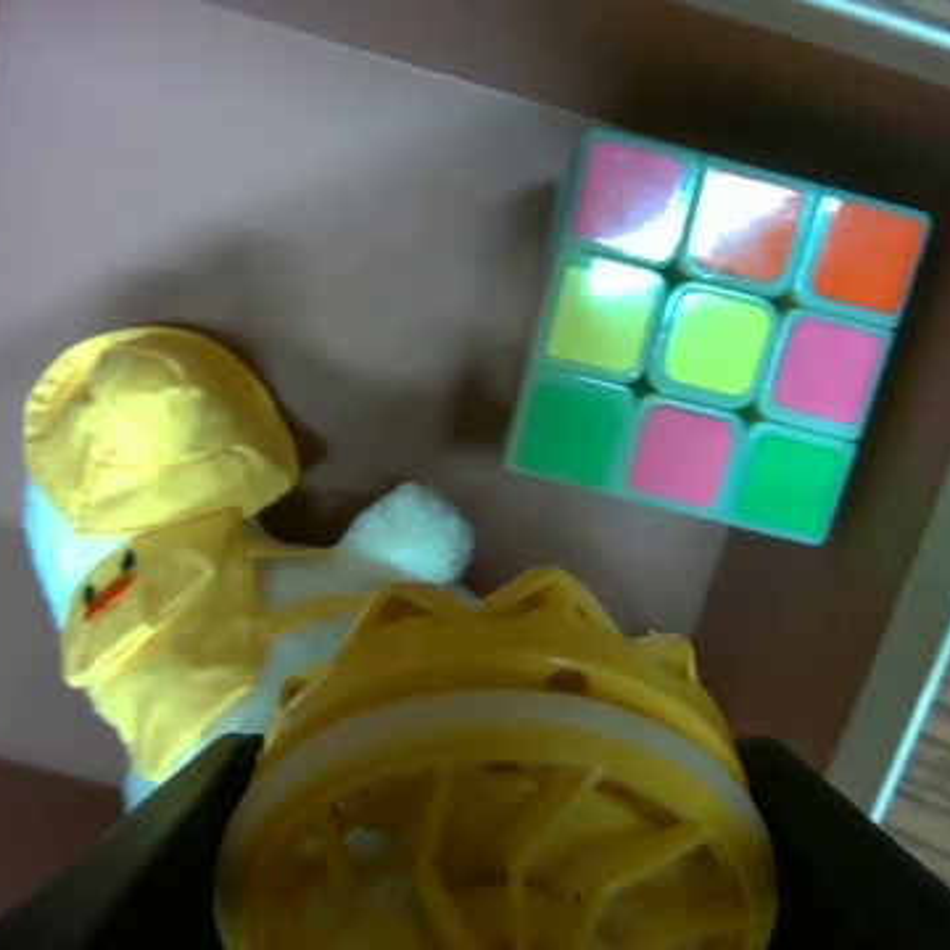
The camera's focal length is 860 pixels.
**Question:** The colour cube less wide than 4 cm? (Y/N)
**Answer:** N

